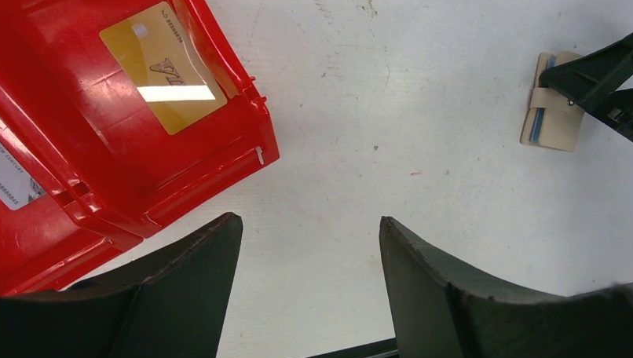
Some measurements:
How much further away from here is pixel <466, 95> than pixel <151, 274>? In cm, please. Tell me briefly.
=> Something like 27.9 cm.
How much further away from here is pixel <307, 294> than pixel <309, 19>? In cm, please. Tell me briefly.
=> Something like 5.1 cm.
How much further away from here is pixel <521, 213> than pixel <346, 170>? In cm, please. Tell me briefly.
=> Something like 8.8 cm.
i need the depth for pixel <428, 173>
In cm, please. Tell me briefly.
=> About 36.2 cm.
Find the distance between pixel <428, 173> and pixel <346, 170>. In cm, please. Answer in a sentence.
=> The distance is about 9.5 cm.
